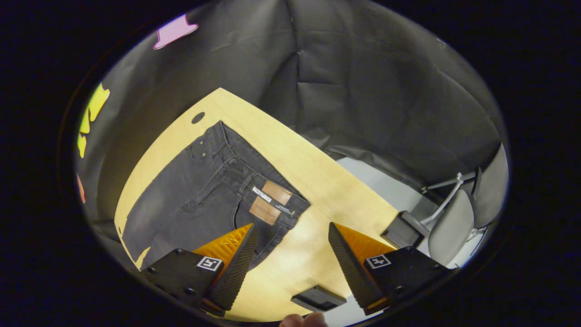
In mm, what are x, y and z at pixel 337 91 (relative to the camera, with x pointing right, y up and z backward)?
(237, 444, -640)

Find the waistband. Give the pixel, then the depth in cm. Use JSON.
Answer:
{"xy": [254, 181], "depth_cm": 25.4}

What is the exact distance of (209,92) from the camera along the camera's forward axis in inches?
17.70

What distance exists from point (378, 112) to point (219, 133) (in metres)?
0.75

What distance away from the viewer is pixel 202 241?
20.2 centimetres

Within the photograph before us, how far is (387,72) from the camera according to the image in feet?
1.30

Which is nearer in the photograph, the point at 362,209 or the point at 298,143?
the point at 362,209

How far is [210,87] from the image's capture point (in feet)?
1.43

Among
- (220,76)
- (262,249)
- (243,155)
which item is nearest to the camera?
(262,249)

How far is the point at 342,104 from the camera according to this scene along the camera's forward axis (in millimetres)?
711

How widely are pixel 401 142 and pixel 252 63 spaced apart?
3.025ft

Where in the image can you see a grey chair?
(453, 222)

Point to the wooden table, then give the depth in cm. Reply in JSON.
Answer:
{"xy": [313, 181], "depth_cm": 25.1}

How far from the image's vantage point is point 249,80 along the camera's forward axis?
1.652 feet

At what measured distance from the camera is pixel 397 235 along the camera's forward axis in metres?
0.17

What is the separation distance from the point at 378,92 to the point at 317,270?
30.78 inches

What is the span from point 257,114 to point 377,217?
380 millimetres

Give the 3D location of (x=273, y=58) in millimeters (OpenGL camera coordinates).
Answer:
(-78, 539, -471)

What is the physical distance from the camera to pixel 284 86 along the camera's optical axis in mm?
637

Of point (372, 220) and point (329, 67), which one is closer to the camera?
point (372, 220)
